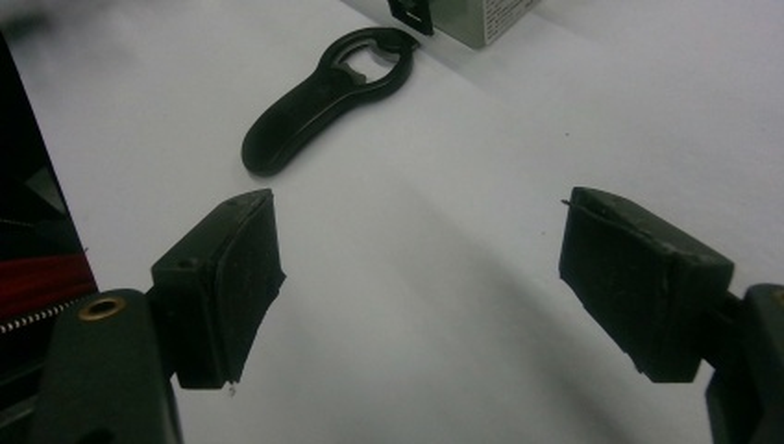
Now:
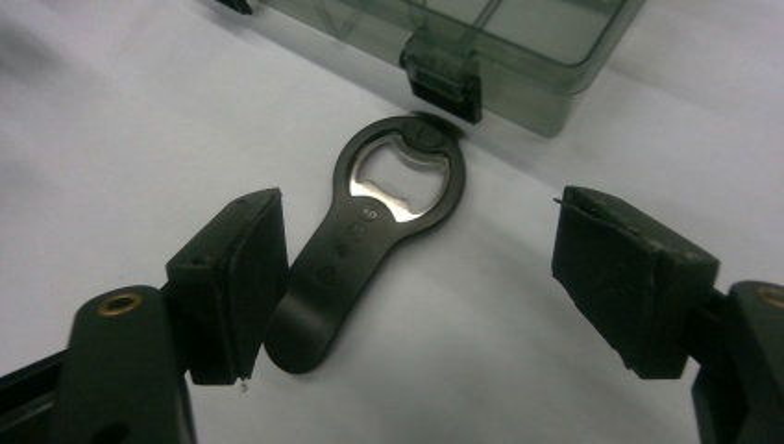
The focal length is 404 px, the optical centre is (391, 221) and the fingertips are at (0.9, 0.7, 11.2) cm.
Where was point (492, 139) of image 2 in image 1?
[438, 49]
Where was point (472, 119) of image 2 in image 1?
[426, 33]
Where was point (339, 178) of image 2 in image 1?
[324, 56]
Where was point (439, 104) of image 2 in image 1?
[407, 22]
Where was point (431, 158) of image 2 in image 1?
[391, 55]
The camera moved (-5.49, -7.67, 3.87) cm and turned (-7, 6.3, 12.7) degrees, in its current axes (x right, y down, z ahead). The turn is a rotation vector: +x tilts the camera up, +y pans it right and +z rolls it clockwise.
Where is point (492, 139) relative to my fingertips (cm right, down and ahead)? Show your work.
In image 1: (438, 49)
Lens distortion: small
With the camera's turn undone = (438, 49) rotated by (7, -6.3, -12.7) degrees = (348, -14)
Shift in y = -14 - 139 = -153 px
Pixels from centre = -14 - 221 = -235 px
Depth = (focal length * move down - pixels from centre * move ahead) / shift = (404 * (-7.67) - (-235) * 3.87) / (-153) = (-3098.68 - (-909.45)) / (-153) = -2189.23 / (-153) = 14.3 cm
Right of the camera = (x - centre x) * depth / focal length = (492 - 391) * 14.3 / 404 = 3.6 cm
Down from the camera = (y - centre y) * depth / focal length = (139 - 221) * 14.3 / 404 = -2.9 cm
From the fingertips = (right, down, depth) - fingertips = (3.6, -2.9, 14.3) - (0.9, 0.7, 11.2) = (2.7, -3.6, 3.1) cm
If I closed now, would that point be between the fingertips? no
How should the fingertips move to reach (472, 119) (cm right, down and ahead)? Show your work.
In image 1: (426, 33)
Lens distortion: small
With the camera's turn undone = (426, 33) rotated by (7, -6.3, -12.7) degrees = (332, -30)
Shift in y = -30 - 119 = -149 px
Pixels from centre = -30 - 221 = -251 px
Depth = (focal length * move down - pixels from centre * move ahead) / shift = (404 * (-7.67) - (-251) * 3.87) / (-149) = (-3098.68 - (-971.37)) / (-149) = -2127.31 / (-149) = 14.3 cm
Right of the camera = (x - centre x) * depth / focal length = (472 - 391) * 14.3 / 404 = 2.9 cm
Down from the camera = (y - centre y) * depth / focal length = (119 - 221) * 14.3 / 404 = -3.6 cm
From the fingertips = (right, down, depth) - fingertips = (2.9, -3.6, 14.3) - (0.9, 0.7, 11.2) = (2.0, -4.3, 3.1) cm
If I closed now, would that point be between the fingertips? no
